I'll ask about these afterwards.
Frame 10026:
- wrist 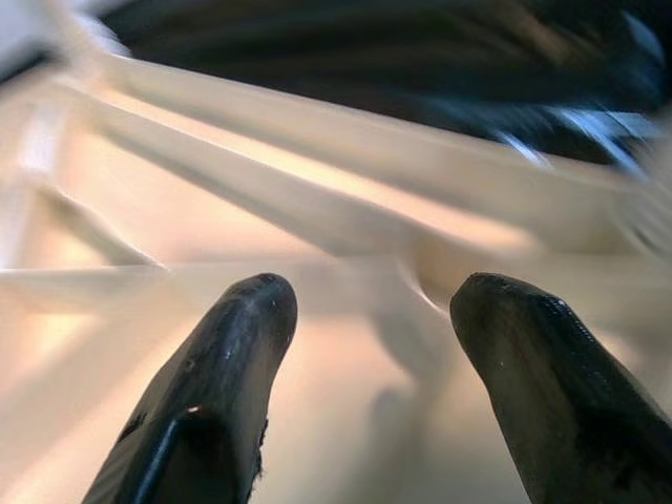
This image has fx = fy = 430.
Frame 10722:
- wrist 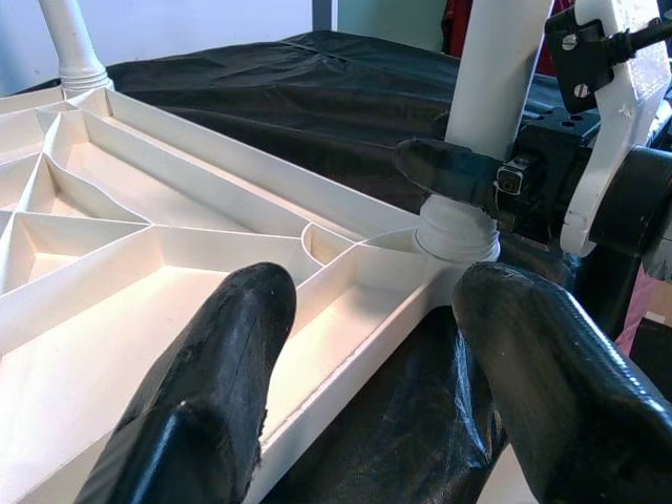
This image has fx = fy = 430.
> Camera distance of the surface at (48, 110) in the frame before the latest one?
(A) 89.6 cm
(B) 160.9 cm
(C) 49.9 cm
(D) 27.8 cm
D
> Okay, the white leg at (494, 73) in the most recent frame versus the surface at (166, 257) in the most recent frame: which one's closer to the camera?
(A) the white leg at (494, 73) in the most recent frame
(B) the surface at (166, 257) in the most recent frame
A
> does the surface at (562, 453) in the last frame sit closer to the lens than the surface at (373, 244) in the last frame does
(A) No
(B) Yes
B
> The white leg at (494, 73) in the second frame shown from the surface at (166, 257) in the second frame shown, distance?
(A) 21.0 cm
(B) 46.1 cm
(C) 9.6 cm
A
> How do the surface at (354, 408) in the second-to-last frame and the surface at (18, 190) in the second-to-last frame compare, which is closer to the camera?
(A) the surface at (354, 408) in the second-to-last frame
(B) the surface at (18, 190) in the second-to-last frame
A
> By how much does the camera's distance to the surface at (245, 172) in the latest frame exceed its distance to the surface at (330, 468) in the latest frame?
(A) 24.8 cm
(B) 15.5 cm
B
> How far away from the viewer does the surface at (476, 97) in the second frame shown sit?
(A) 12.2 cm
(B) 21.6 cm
B
